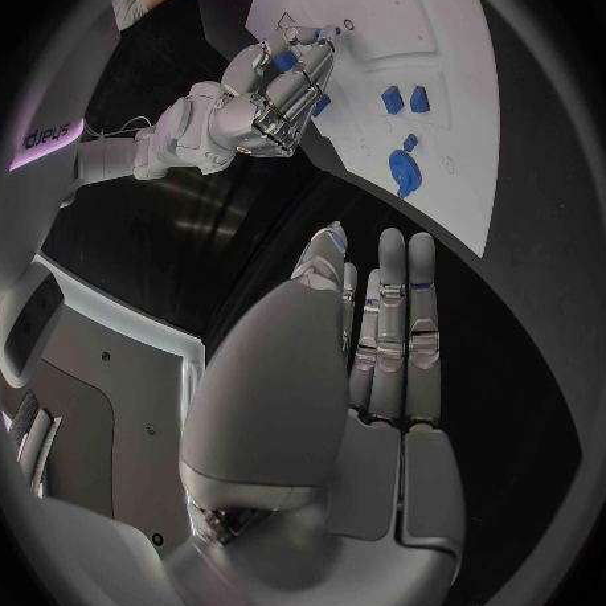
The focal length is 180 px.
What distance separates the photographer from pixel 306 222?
0.938 metres

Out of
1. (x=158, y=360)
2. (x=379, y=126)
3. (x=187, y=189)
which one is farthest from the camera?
(x=158, y=360)

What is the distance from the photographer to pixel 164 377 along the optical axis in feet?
3.648

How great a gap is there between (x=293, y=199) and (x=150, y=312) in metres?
1.354

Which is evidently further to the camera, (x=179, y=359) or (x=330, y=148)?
(x=179, y=359)

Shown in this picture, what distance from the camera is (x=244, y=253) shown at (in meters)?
1.162

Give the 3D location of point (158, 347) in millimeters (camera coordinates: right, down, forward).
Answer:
(-1182, 285, 1149)

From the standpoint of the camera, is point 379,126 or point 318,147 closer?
point 379,126

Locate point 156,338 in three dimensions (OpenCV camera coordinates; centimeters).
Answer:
(-120.5, 22.7, 116.2)

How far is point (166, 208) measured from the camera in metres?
0.792

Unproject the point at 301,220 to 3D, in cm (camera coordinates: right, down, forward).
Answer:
(-1.2, -37.2, 95.9)

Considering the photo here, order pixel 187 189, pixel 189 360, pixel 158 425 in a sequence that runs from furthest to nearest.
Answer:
1. pixel 189 360
2. pixel 158 425
3. pixel 187 189

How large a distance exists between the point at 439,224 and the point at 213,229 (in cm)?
111.7

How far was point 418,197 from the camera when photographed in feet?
0.808

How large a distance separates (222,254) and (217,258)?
0.157ft

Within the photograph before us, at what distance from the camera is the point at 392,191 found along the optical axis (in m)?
0.314

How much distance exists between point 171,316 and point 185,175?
97.9 cm

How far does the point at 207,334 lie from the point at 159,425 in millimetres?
741

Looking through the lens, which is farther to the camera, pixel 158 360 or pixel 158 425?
pixel 158 360

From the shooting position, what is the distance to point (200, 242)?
3.307 feet

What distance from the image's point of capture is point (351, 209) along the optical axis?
2.573ft

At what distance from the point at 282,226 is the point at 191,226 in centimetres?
56.7

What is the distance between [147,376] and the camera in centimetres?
100.3
